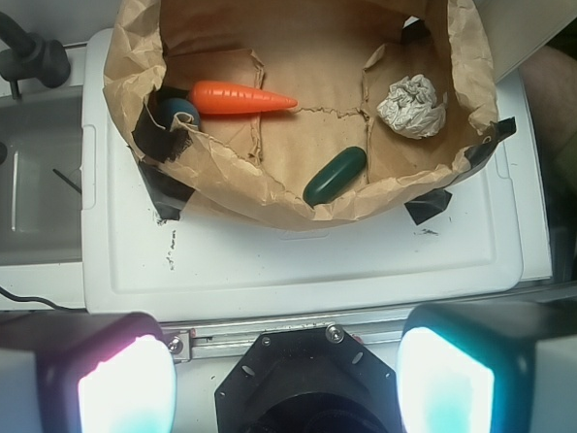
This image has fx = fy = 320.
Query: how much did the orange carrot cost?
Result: Can't tell the carrot's price from the photo.
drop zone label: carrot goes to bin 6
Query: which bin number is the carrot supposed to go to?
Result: Bin 6
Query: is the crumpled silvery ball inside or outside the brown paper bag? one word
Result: Inside
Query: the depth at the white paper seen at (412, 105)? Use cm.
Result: 28.0
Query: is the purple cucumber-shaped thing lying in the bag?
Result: There's a cucumber-shaped thing in the bag, but it's dark green, not purple.
